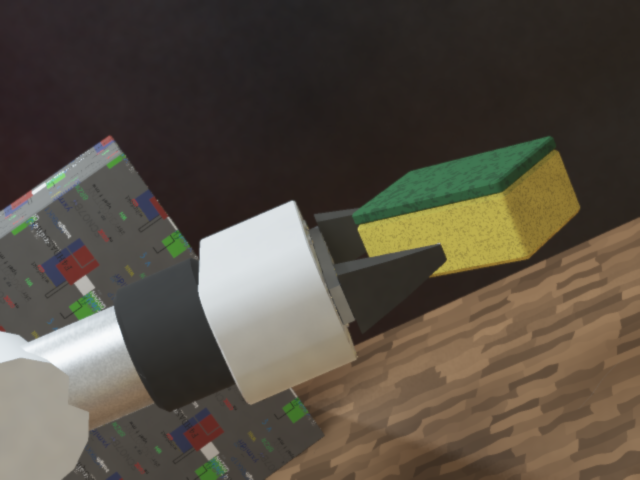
which nearer pixel x=27, y=300 or the sponge at x=474, y=207: The sponge at x=474, y=207.
pixel x=517, y=231 camera distance: 25 inches.
sensor-to-pixel x=373, y=300 distance: 24 inches.
